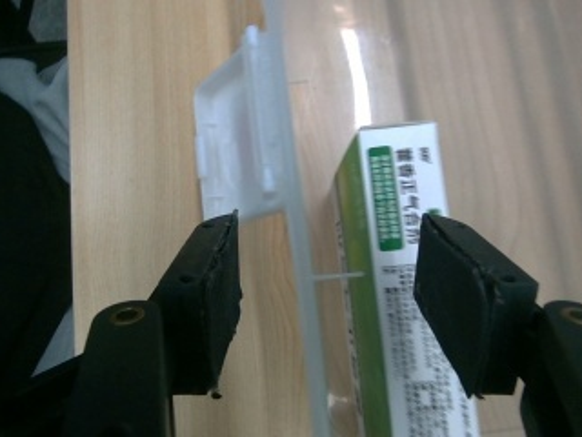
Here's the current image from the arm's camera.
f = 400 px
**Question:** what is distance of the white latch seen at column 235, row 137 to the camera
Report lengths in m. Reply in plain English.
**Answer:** Roughly 0.172 m from the viewpoint.

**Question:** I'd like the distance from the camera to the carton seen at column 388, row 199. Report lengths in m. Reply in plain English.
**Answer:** The carton seen at column 388, row 199 sits about 0.134 m away.

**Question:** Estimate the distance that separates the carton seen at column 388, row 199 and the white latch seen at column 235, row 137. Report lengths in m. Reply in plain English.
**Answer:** Close to 0.075 m.

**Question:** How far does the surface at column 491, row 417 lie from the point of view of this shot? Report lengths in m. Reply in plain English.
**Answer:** 0.211 m.

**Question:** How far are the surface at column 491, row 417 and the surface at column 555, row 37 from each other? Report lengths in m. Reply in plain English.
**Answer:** approx 0.234 m

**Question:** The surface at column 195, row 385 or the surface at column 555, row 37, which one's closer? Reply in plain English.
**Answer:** The surface at column 195, row 385 is the nearer one.

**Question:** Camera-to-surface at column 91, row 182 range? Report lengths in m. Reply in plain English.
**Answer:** I'd say 0.231 m.

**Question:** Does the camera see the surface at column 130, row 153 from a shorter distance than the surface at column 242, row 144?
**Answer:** no

